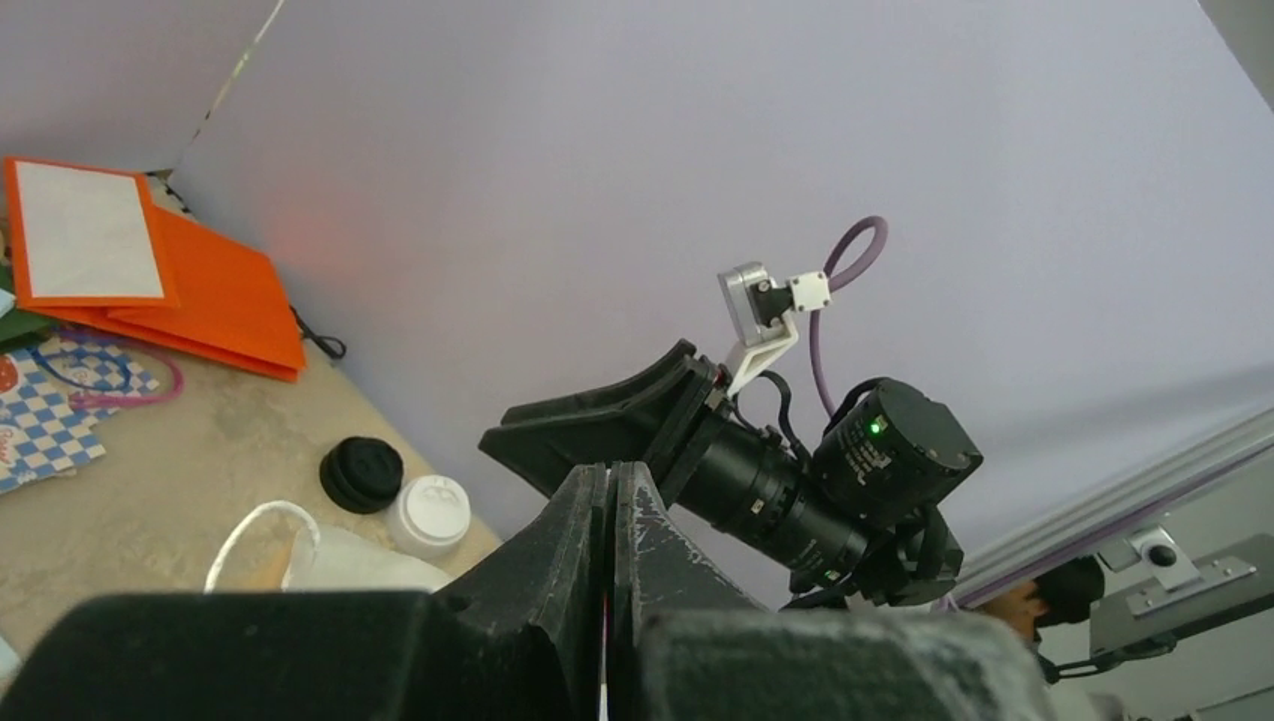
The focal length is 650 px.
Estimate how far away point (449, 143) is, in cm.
74.5
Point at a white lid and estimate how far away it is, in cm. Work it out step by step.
Position in the image: (436, 499)
Opposite edges: (434, 475), (434, 544)
Size in the image = 544 − 475 = 69 px
True size ≈ 8.1 cm
Distance = focal length × true size ÷ size in the image = 650 × 8.1 ÷ 69 = 76.3 cm
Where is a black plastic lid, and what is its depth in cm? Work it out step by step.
Position in the image: (359, 469)
Opposite edges: (335, 446), (392, 503)
Size in the image = √((392 − 335)² + (503 − 446)²) = 81 px
True size ≈ 8.8 cm
Distance = focal length × true size ÷ size in the image = 650 × 8.8 ÷ 81 = 70.6 cm
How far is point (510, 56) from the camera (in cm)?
70.1
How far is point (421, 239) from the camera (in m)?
0.79
